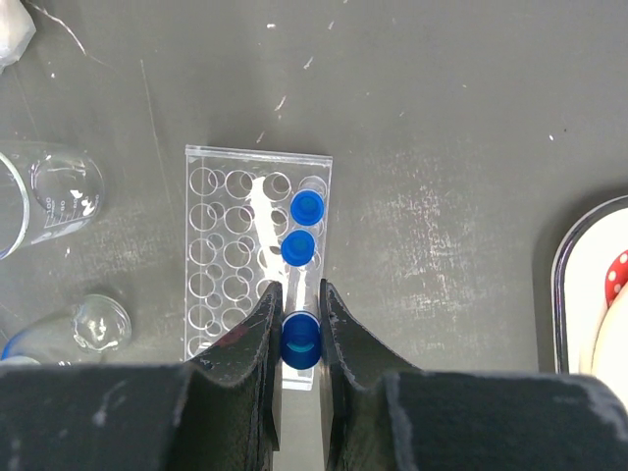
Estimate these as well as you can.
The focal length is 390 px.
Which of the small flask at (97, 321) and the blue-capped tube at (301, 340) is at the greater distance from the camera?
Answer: small flask
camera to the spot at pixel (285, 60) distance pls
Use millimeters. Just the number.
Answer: 217
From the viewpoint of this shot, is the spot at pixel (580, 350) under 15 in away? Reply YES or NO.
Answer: YES
